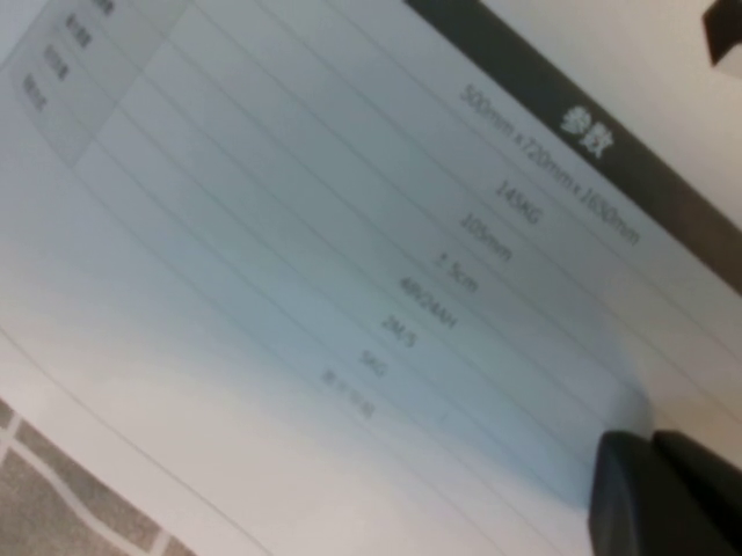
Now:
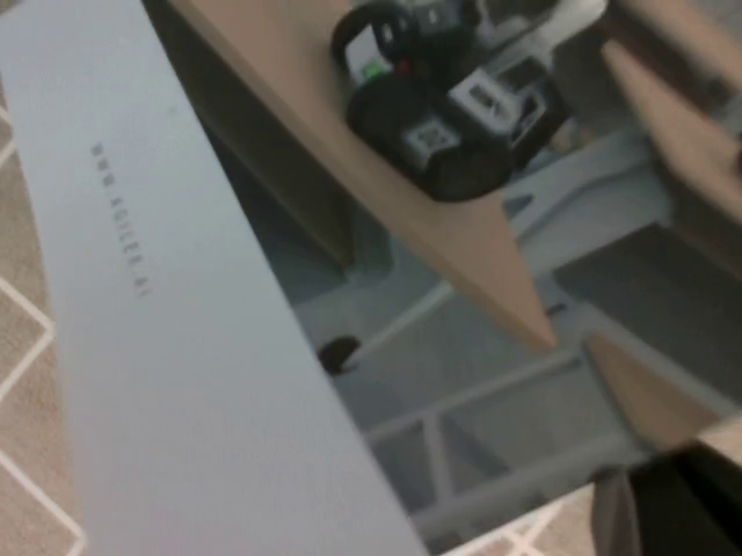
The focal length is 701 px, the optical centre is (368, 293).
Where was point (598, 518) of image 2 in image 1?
on the gripper
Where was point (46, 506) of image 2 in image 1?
out of view
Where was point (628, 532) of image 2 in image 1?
on the gripper
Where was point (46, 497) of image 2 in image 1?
out of view
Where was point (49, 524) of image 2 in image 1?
out of view
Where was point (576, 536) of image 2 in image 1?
out of view
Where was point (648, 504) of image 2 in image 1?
on the gripper
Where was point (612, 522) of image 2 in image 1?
on the gripper
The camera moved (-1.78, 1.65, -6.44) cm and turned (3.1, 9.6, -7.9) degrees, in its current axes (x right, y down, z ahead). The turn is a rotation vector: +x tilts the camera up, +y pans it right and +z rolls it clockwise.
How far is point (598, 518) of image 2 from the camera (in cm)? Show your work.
Match in image 1: it moves with the camera, so can't triangulate
Estimated depth ≈ 11.6 cm
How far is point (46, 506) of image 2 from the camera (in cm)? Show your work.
Match in image 1: out of view, so can't triangulate
Estimated depth ≈ 22.1 cm
